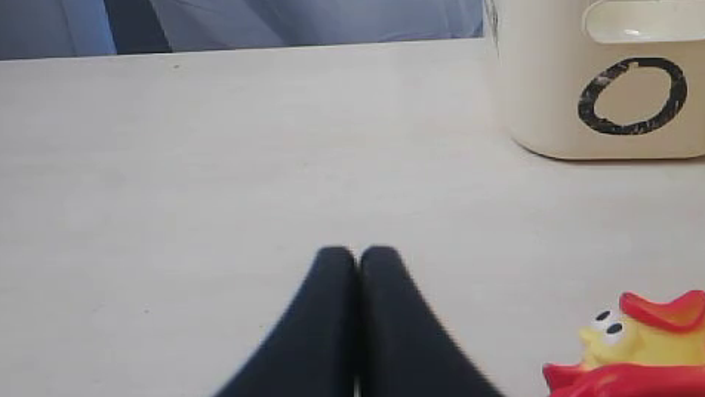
If a conveyor moved the yellow rubber chicken near (x=677, y=365) sideways until it reached the gripper, would it carry the yellow rubber chicken near (x=677, y=365) right or left in the camera image? left
If the wrist camera rolled 180 degrees about its lens axis, on which side of the beak near (x=559, y=377) would the yellow rubber chicken near (x=677, y=365) appear, left or right? left
